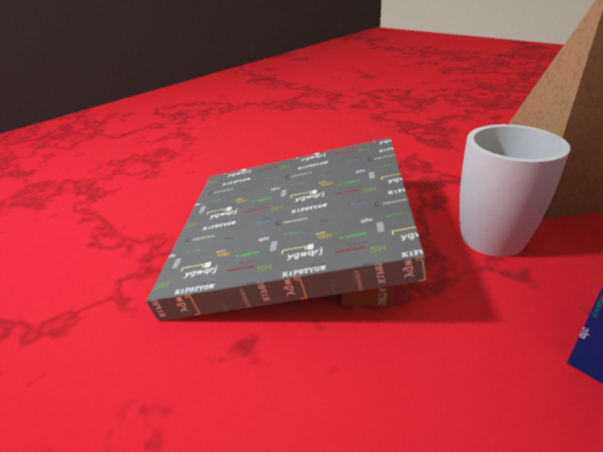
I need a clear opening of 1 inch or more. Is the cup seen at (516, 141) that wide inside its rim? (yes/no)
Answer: Yes
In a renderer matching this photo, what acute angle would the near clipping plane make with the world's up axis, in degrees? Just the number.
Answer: 34
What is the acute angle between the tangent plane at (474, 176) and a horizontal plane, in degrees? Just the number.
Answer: 88
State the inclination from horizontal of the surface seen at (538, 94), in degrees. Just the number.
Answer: 90
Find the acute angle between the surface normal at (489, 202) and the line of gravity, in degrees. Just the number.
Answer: 86
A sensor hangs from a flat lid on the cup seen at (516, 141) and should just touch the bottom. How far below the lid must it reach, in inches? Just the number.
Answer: 3
